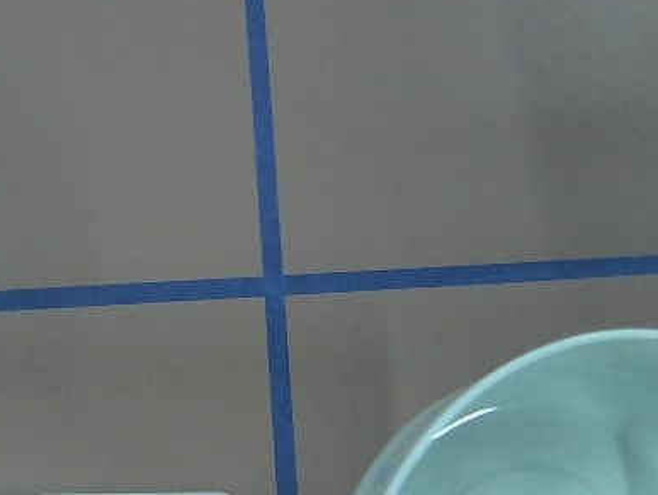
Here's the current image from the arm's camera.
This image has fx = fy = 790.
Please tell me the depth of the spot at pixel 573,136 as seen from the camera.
16.5 inches
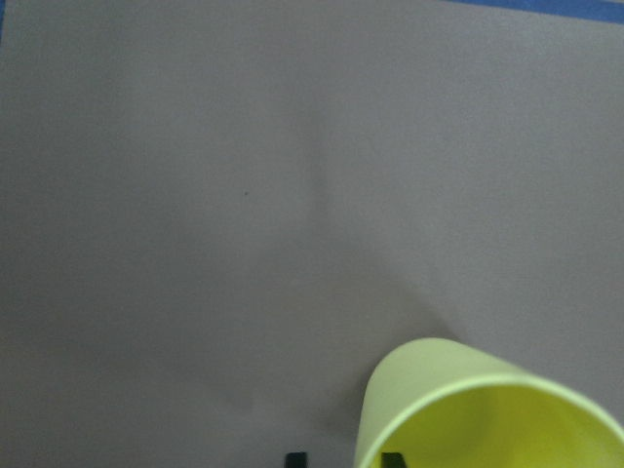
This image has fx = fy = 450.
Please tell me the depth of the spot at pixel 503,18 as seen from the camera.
7.9 inches
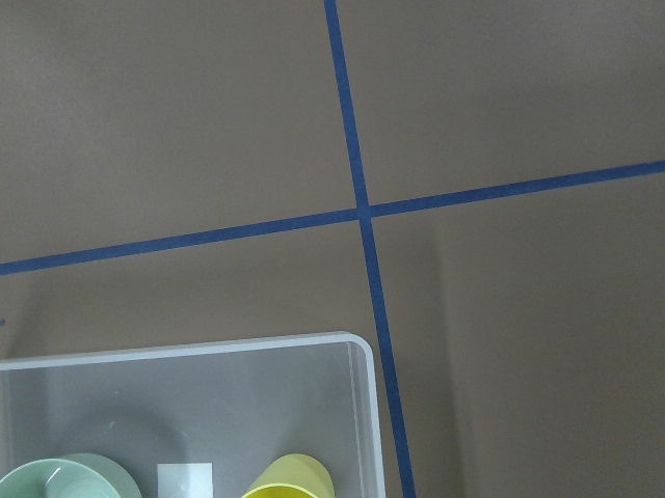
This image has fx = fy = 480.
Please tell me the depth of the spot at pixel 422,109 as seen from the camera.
15.5 inches
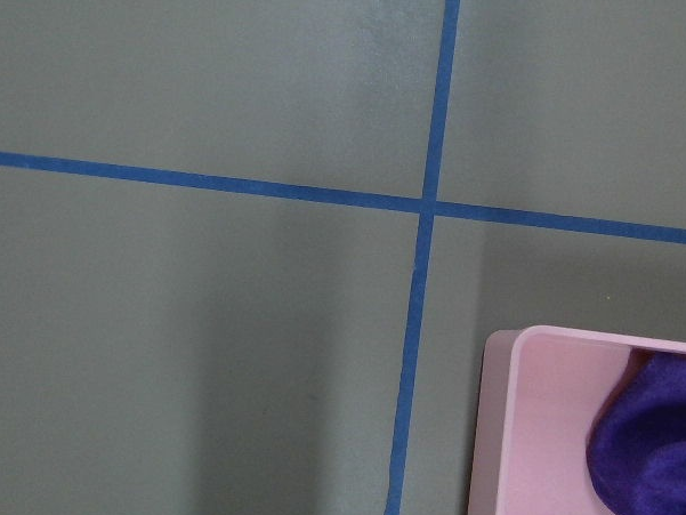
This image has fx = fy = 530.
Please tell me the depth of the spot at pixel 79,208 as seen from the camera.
15.0 inches
